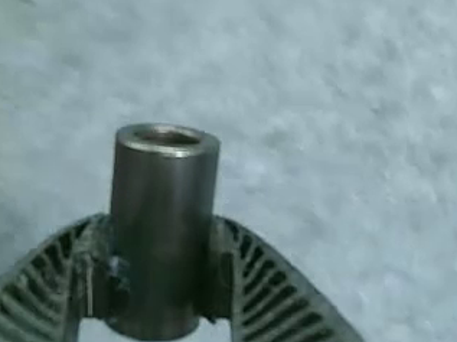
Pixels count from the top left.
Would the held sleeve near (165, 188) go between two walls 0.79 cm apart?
no
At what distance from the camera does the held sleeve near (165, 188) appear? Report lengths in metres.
roughly 0.11 m
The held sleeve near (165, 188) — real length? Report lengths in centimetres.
roughly 4 cm
